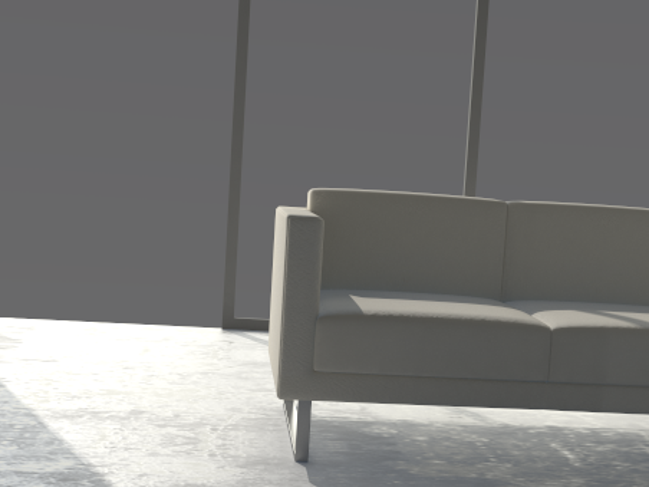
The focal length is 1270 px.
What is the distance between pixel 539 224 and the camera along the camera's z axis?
12.0ft

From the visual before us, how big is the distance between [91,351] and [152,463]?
5.88ft

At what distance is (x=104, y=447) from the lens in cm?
311

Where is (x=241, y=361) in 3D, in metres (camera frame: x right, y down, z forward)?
(-0.30, 0.43, 4.66)

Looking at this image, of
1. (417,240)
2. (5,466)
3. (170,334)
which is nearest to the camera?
(5,466)

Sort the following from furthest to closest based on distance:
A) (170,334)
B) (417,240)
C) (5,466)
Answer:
(170,334)
(417,240)
(5,466)

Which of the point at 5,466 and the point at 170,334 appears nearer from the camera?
the point at 5,466

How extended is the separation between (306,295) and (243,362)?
5.41 ft

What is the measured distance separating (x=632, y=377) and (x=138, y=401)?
1.47 metres

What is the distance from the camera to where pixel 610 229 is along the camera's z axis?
3.66m

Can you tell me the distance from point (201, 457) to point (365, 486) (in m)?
0.44

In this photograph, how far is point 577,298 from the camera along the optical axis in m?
3.67

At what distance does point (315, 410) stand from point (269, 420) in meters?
0.23

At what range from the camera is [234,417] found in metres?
3.58

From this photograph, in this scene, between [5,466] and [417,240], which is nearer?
[5,466]

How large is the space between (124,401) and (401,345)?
41.7 inches

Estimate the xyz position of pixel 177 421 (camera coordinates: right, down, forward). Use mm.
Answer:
(-398, 484, 3473)

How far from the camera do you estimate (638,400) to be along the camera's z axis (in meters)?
3.09

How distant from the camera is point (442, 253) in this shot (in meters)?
3.63

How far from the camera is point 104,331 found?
17.3 ft

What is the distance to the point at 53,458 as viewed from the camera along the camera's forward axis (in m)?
2.96

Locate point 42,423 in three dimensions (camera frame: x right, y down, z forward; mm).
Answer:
(-733, 470, 3362)
